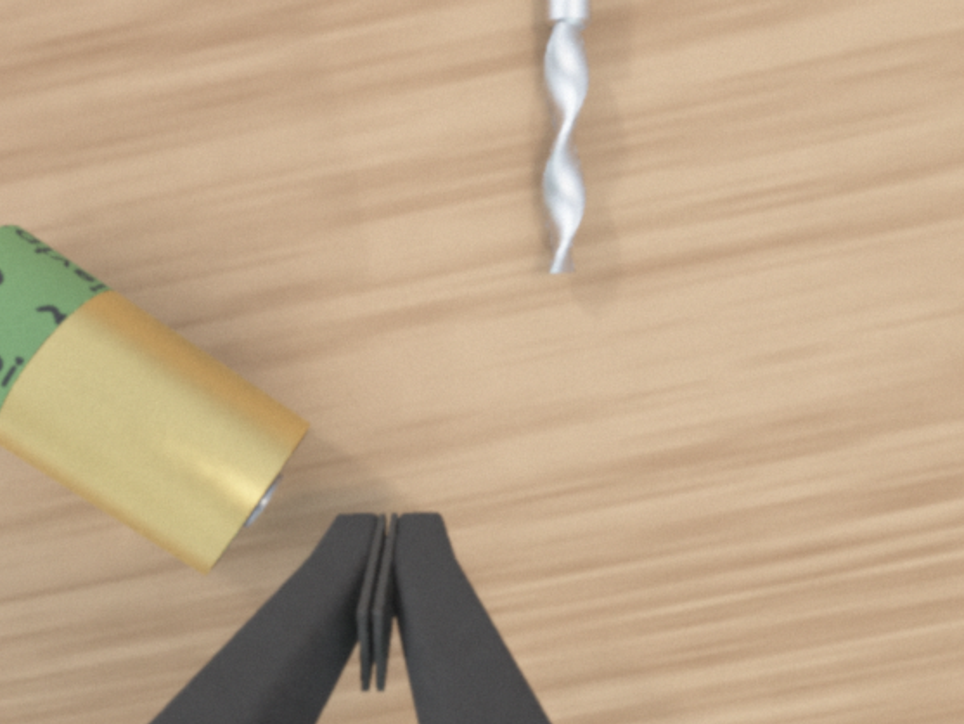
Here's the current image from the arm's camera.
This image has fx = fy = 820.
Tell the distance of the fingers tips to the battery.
approx. 53 mm
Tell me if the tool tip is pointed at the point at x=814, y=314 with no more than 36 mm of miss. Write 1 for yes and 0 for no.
0
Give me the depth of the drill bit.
approx. 146 mm
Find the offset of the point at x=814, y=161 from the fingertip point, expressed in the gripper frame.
right by 79 mm, up by 64 mm and forward by 32 mm
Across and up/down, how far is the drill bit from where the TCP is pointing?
right by 30 mm and up by 72 mm
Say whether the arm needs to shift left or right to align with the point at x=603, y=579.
right
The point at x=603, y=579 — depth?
approx. 172 mm
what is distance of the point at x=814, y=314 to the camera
approx. 161 mm
